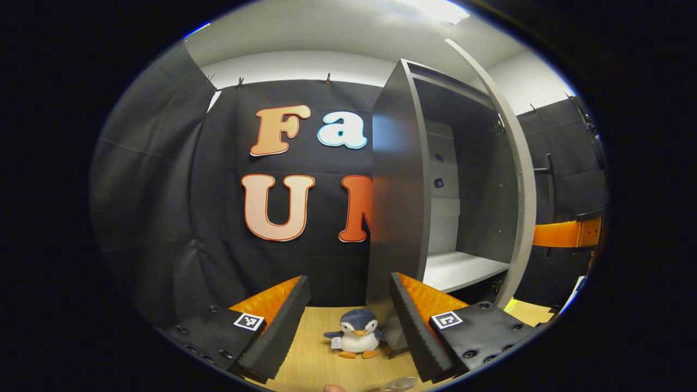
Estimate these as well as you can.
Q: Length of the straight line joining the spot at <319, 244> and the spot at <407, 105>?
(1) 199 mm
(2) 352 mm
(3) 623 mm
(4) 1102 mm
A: 3
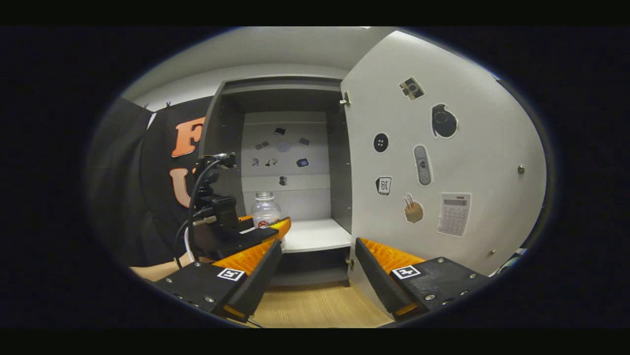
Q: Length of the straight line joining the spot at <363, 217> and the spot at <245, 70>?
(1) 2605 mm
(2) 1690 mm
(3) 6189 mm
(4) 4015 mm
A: 2
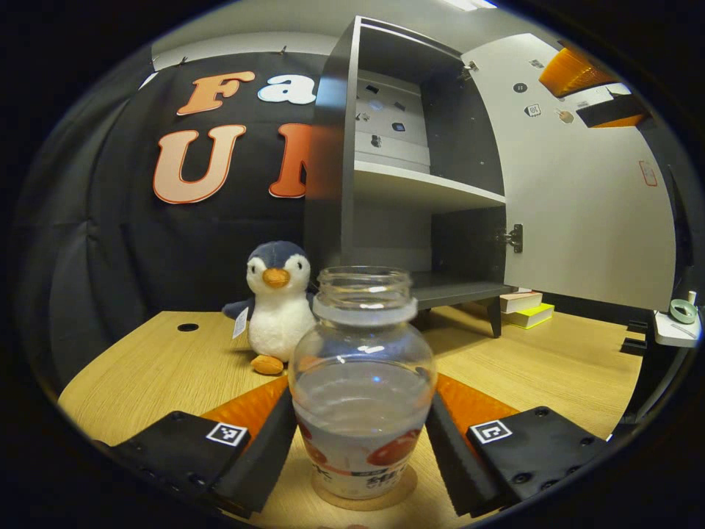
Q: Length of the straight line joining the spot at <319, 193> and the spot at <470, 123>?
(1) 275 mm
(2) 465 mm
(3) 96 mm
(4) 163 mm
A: 2
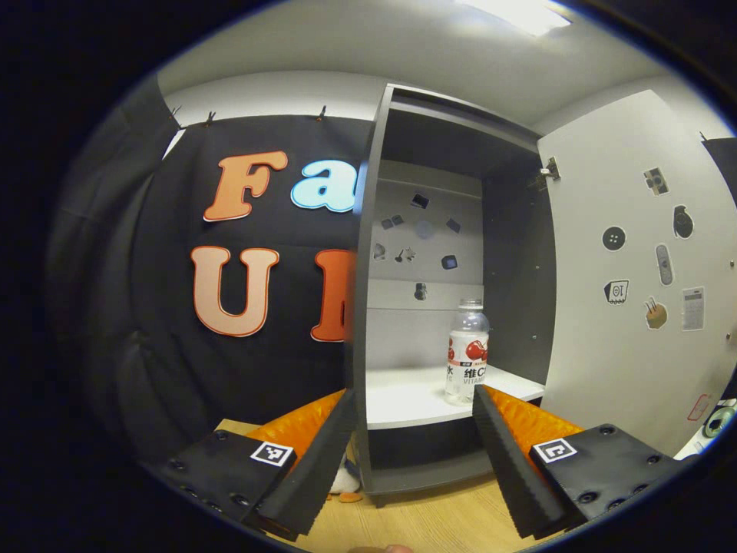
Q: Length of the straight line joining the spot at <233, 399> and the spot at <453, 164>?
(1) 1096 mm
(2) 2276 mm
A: 1
